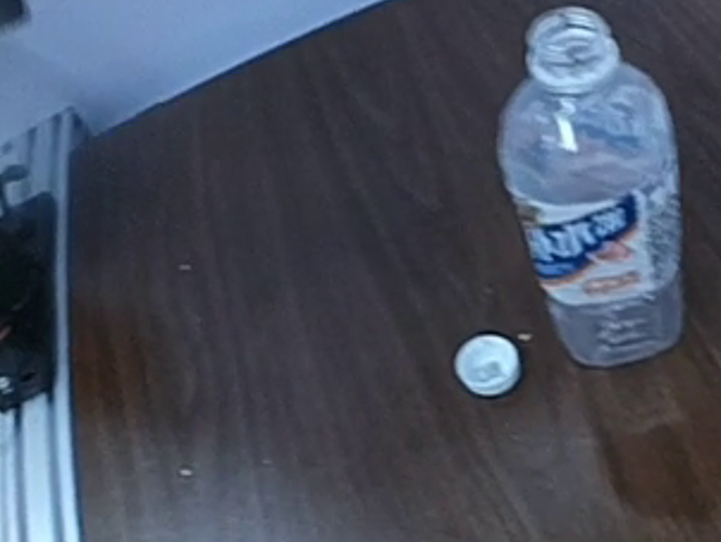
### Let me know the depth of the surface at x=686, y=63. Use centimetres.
51

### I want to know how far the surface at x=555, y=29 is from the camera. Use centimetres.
28

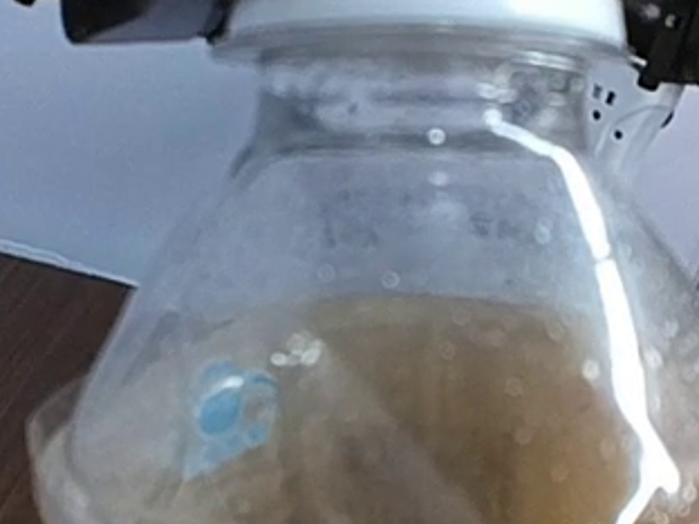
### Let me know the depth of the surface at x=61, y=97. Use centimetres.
69

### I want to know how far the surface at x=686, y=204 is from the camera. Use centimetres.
72

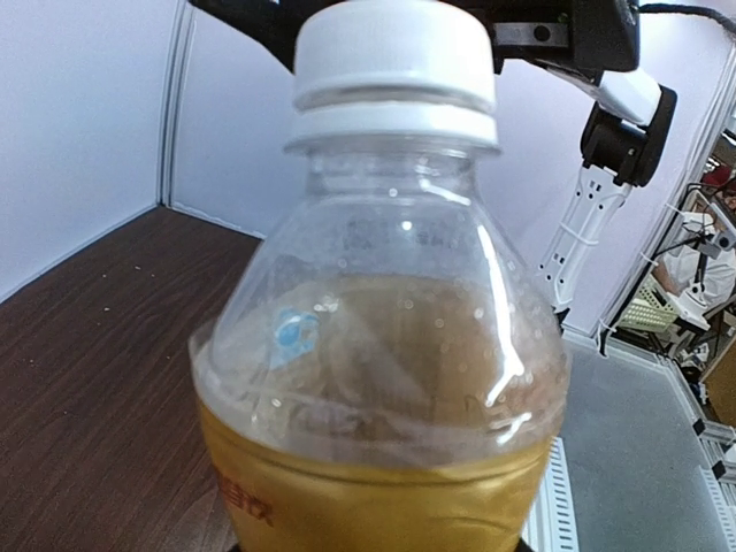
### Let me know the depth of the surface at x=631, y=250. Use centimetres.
65

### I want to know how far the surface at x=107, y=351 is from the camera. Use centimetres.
40

